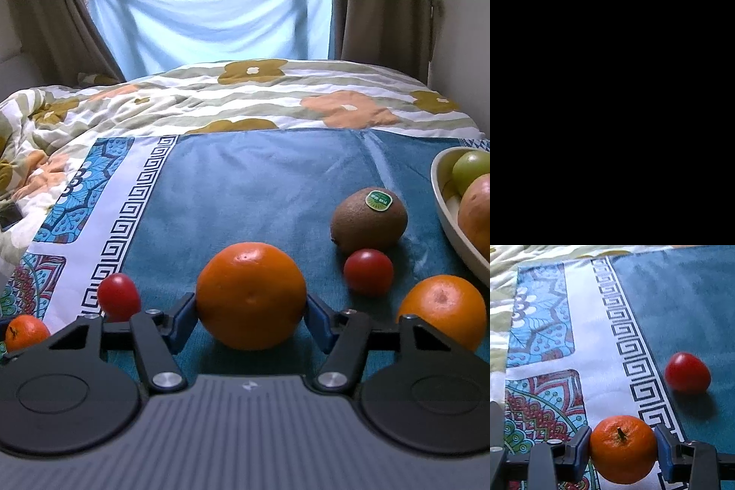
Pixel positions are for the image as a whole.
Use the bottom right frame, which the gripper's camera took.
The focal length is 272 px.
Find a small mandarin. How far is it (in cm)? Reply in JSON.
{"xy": [623, 448], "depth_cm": 12.4}
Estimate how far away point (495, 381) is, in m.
0.47
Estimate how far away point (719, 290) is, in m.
0.30
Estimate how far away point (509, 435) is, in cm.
18.1
